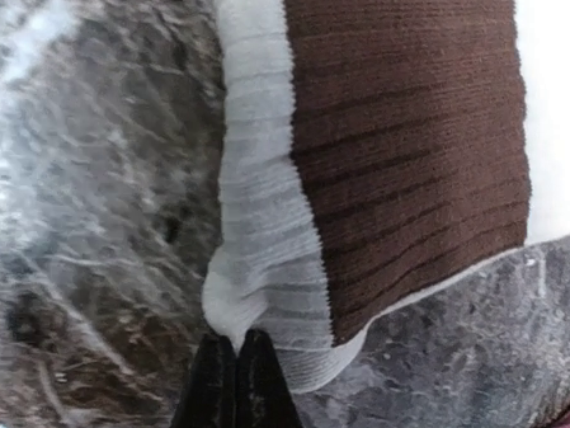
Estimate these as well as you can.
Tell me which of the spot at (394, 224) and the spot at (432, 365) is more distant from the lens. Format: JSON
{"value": "spot at (432, 365)"}
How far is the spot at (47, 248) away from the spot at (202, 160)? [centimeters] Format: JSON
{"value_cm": 3.5}
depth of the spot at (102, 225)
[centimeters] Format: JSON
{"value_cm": 7.8}
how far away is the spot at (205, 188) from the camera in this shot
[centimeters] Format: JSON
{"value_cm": 8.3}
